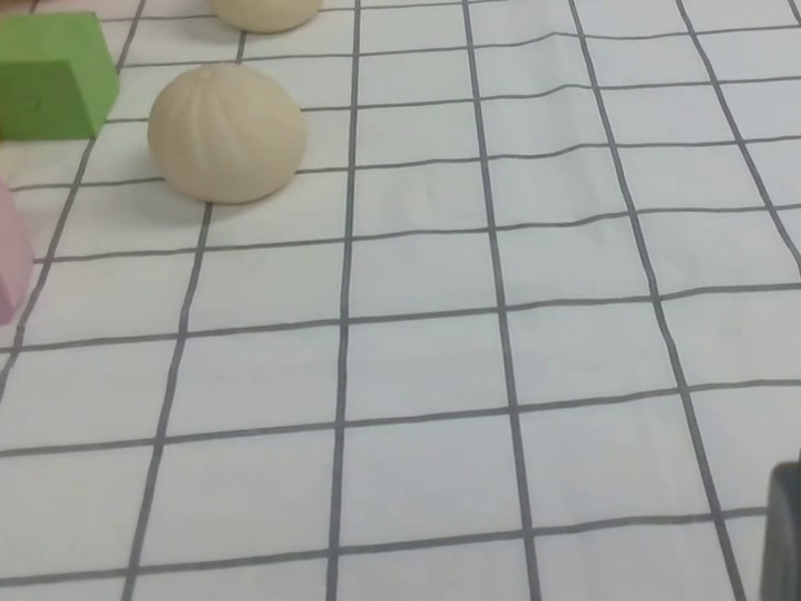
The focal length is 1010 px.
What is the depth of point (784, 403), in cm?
28.7
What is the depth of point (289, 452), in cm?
27.7
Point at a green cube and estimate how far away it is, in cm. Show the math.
Location: (44, 69)
Endpoints: (43, 13), (47, 138)
Apparent span = sqrt((47 - 43)**2 + (138 - 13)**2) = 125 px
Physical span ~ 4.7 cm
Distance from the camera = focal length * physical span / apparent span = 1010 * 4.7 / 125 = 38.0 cm
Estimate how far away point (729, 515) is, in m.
0.261
